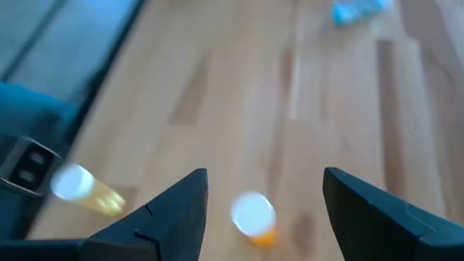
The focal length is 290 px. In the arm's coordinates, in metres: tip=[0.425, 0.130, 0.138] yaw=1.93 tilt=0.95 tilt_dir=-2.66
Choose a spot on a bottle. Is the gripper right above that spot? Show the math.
Bottle: at (253, 216)
Going straight down, the gripper lands at: (286, 250)
Error right in the image ≈ -0.018 m
Error up in the image ≈ 0.011 m
Image right, in the arm's axes = (cos(yaw), sin(yaw)) = (cos(1.93), sin(1.93)) = (-0.352, 0.936)
Image up, in the arm's axes = (-sin(yaw), cos(yaw)) = (-0.936, -0.352)
Move = error right * image right + error up * image up = -0.018 * (-0.352, 0.936) + 0.011 * (-0.936, -0.352) = (-0.004, -0.021) m
Goal = tip + move = (0.425, 0.130) + (-0.004, -0.021) = (0.421, 0.109) m
Distance to move = sqrt((-0.004)^2 + (-0.021)^2) = 0.021 m
Lined up (within 0.02 m)? 0.021 >= 0.02, so no
